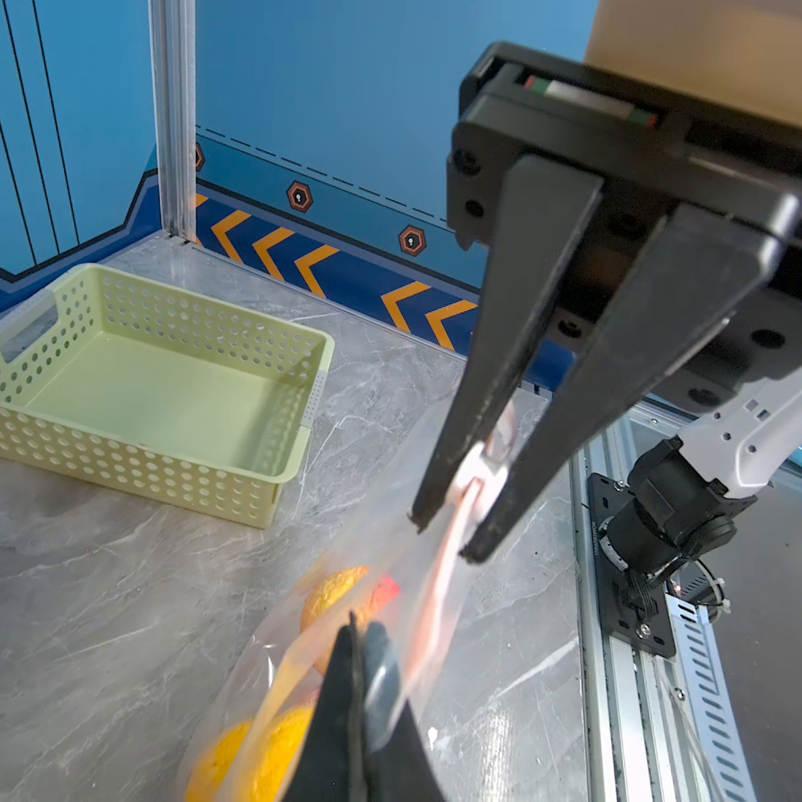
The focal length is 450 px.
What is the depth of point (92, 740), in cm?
29.1
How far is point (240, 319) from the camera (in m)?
0.519
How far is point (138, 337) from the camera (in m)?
0.552
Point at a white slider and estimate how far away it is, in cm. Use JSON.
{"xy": [484, 475], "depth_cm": 10.4}
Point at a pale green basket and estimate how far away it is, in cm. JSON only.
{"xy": [119, 462], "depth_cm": 37.8}
